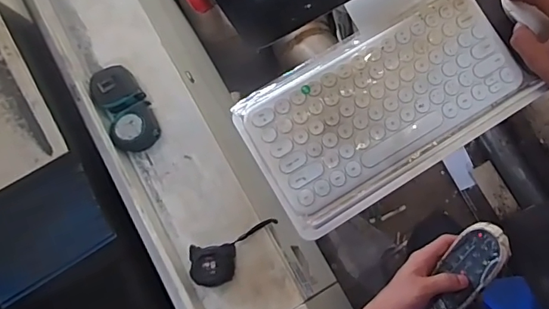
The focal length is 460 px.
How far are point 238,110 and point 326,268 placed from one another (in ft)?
2.936

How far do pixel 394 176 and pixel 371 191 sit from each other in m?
0.030

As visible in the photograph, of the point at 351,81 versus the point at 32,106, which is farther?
the point at 32,106

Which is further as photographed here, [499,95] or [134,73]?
[134,73]

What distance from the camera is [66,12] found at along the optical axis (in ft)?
3.386

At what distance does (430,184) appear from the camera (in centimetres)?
153.9

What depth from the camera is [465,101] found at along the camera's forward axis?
46.4cm

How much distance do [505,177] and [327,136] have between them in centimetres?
118.7

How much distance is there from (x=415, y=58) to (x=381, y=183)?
141 millimetres

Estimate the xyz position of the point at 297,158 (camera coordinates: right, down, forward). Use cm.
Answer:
(2.8, 0.3, 49.0)

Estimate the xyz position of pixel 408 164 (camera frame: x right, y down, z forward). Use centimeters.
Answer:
(14.2, 1.1, 46.9)

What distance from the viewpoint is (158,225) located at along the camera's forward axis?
2.822 ft

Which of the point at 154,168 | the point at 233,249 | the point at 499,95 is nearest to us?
the point at 499,95

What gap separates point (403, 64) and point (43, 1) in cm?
81.0

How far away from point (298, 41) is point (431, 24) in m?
1.098

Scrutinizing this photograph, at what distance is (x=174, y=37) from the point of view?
3.850 feet

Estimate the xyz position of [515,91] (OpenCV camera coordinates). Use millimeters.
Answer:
(263, -69, 458)

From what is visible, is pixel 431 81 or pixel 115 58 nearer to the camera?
pixel 431 81

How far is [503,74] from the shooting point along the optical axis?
459 millimetres

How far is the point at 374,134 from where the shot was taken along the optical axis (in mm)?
479

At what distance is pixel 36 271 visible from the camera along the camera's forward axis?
90.0 cm

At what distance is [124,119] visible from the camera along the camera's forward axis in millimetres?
887

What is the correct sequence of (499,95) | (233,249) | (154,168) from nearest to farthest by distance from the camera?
1. (499,95)
2. (233,249)
3. (154,168)
